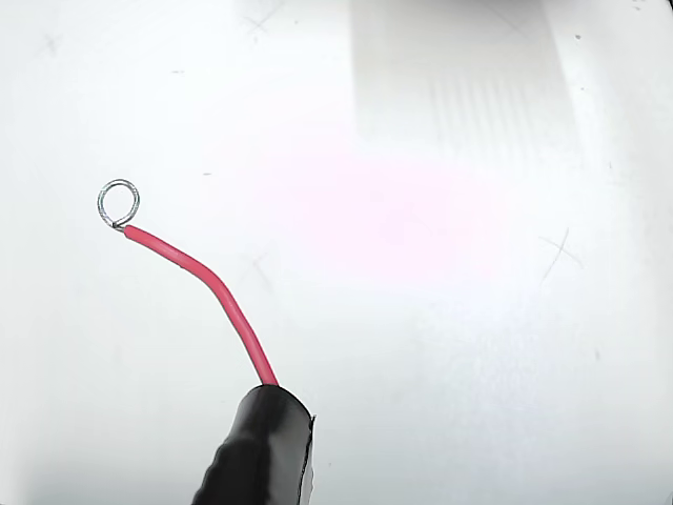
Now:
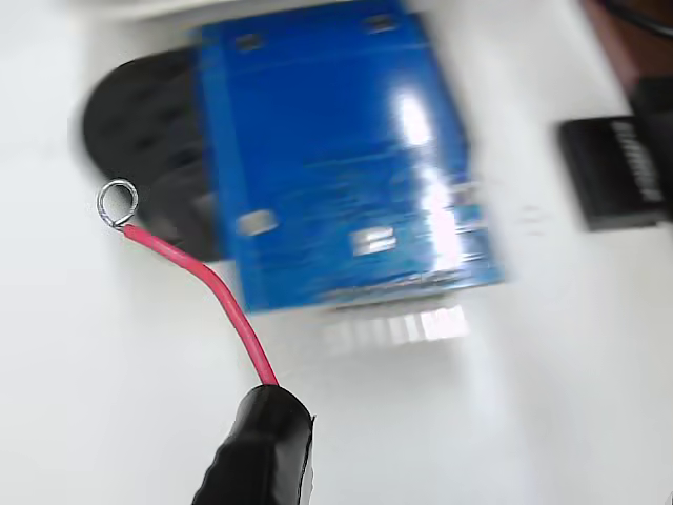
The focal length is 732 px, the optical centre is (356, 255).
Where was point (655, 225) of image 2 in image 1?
out of view
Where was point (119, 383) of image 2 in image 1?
[270, 60]
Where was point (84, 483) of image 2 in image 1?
[210, 143]
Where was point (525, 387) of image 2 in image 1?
[654, 120]
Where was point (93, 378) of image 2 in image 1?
[242, 55]
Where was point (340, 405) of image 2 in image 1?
[490, 99]
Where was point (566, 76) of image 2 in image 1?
out of view
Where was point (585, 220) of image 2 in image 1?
out of view
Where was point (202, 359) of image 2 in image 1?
[359, 48]
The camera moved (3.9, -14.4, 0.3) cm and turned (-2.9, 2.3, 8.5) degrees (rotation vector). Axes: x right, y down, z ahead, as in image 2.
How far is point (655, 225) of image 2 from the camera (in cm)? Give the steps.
In image 1: out of view, so can't triangulate
Depth ~ 30.8 cm
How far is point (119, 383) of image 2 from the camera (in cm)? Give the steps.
In image 1: (270, 60)
Lens distortion: too large to triangulate
Depth ~ 28.7 cm
